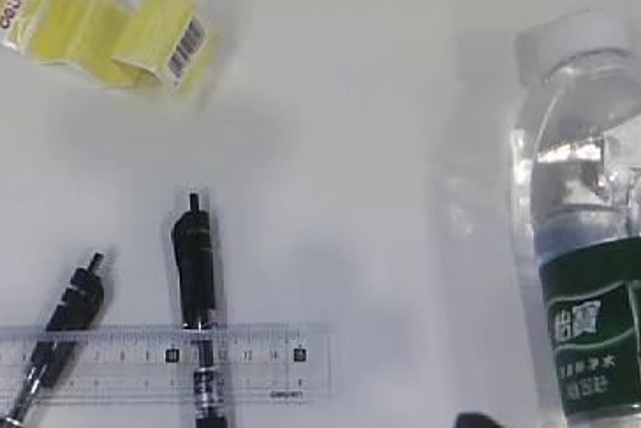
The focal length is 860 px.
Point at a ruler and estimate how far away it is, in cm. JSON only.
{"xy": [272, 363], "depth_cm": 34.1}
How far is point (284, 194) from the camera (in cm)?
36.5
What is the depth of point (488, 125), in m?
0.364
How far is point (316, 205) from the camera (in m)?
0.362
